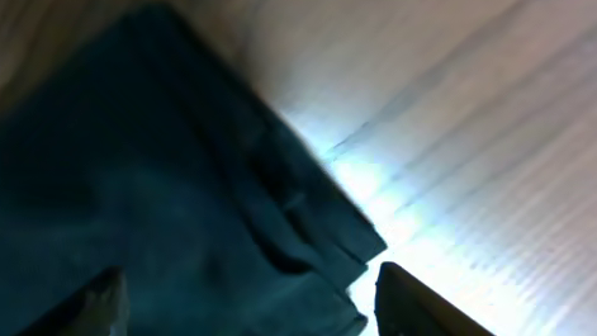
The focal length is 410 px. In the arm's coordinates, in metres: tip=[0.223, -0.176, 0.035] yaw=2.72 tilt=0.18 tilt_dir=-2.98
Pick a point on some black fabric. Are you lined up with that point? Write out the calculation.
Black fabric: at (143, 174)
Where the gripper would land: (227, 203)
Offset right in the image ~ -0.026 m
Offset up in the image ~ 0.012 m
Image right, in the arm's axes = (cos(yaw), sin(yaw)) = (cos(2.72), sin(2.72)) = (-0.912, 0.409)
Image up, in the arm's axes = (-sin(yaw), cos(yaw)) = (-0.409, -0.912)
Move = offset right * image right + offset up * image up = -0.026 * (-0.912, 0.409) + 0.012 * (-0.409, -0.912) = (0.019, -0.022) m
Target = tip + move = (0.223, -0.176) + (0.019, -0.022) = (0.242, -0.198) m
Length of the move = sqrt(0.019**2 + (-0.022)**2) = 0.029 m
Lined up (within 0.02 m)? 0.029 >= 0.02, so no
